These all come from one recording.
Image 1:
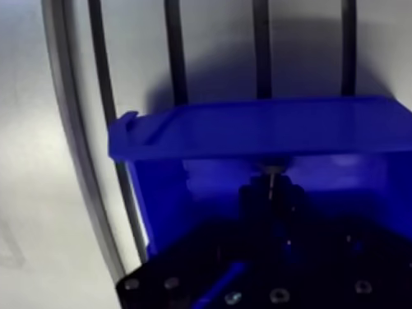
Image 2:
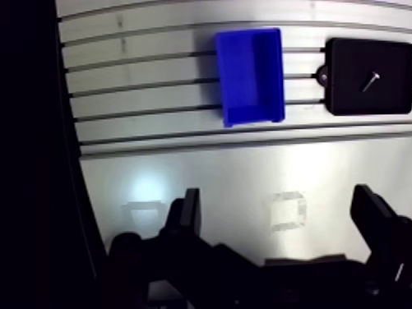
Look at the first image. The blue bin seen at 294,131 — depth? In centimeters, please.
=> 12.8 cm
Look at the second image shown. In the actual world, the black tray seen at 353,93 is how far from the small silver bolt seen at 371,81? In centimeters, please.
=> 4.6 cm
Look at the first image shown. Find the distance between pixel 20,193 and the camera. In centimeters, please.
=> 23.6 cm
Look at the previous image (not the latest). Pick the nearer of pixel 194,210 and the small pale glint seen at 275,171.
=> The small pale glint seen at 275,171
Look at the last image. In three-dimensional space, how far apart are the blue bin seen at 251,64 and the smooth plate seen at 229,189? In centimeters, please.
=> 25.0 cm
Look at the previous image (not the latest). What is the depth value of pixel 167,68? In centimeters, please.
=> 18.2 cm
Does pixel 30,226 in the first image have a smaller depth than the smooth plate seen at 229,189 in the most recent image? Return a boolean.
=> True
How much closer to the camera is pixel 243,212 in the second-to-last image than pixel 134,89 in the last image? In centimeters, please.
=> 41.9 cm
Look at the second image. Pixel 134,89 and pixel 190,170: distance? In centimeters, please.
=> 18.9 cm
